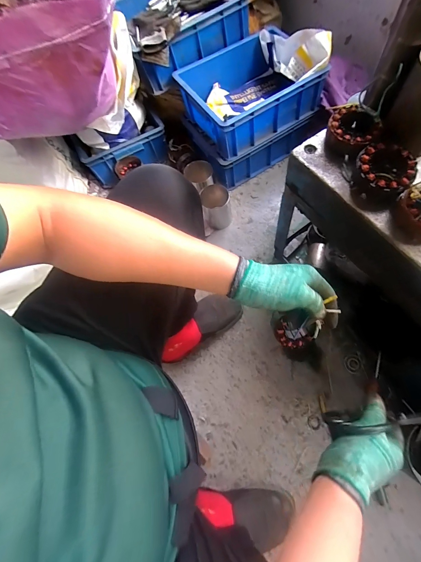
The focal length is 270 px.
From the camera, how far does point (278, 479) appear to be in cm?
68.4

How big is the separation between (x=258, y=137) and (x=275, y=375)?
27.71 inches

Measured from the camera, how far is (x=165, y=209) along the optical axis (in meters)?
0.430

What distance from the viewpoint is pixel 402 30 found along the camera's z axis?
29.9cm

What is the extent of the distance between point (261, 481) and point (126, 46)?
1.143 metres

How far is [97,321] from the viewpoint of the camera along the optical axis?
1.416 ft

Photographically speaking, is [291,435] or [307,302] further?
[291,435]

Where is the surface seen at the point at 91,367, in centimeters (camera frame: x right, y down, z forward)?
(-12.0, 8.6, 32.0)

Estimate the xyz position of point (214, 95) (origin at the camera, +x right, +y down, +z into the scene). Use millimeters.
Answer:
(19, -622, 832)

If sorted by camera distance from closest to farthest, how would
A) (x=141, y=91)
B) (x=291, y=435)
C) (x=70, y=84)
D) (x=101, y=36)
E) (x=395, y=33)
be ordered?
(x=395, y=33) < (x=101, y=36) < (x=70, y=84) < (x=291, y=435) < (x=141, y=91)

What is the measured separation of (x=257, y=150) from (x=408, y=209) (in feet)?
1.988

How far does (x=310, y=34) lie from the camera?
652 millimetres

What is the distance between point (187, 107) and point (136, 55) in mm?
195

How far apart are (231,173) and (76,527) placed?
849mm

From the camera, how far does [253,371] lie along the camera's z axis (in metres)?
0.760

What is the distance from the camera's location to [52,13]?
1.172ft

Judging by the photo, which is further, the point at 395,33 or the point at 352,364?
the point at 352,364

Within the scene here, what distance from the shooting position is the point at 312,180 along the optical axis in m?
0.434

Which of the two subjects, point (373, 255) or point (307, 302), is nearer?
point (307, 302)

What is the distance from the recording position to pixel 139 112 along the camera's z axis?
87.9 centimetres

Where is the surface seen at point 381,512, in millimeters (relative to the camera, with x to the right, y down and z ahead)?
(391, 508, 632)

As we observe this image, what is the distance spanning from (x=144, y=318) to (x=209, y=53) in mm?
835

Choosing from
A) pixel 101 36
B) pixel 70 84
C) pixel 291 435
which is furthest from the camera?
pixel 291 435
